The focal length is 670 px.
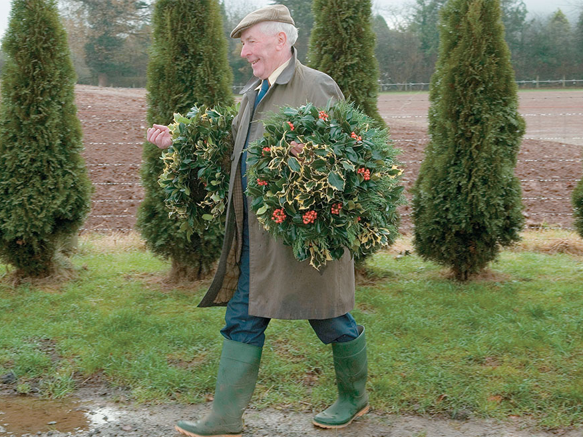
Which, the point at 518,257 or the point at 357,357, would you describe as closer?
the point at 357,357

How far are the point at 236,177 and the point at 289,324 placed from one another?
1.74 metres

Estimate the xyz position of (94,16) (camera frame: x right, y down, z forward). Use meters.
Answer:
(-3.84, -3.95, 12.98)

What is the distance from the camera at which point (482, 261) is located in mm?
5818

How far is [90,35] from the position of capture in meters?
13.3

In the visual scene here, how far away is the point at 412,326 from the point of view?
186 inches

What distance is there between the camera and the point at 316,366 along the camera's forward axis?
414 cm

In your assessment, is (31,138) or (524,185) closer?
(31,138)

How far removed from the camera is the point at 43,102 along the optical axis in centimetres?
570

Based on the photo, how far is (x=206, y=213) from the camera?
3736mm

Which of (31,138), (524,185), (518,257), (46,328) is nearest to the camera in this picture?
(46,328)

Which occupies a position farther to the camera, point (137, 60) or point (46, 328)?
point (137, 60)

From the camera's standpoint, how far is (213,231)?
225 inches

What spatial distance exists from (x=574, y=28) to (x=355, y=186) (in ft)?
54.0

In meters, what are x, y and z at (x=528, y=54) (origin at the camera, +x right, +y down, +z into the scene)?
(5.44, -3.77, 15.47)

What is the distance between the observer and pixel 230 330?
3.39m

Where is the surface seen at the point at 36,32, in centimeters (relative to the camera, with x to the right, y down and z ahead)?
(-218, -160, 569)

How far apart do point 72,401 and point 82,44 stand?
11.3m

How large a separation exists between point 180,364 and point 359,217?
174 centimetres

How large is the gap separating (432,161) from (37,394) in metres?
3.71

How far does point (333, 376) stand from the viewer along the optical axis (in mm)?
4002

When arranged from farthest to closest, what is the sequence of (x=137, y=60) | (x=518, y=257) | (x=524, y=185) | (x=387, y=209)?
(x=137, y=60), (x=524, y=185), (x=518, y=257), (x=387, y=209)

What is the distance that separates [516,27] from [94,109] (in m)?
10.3
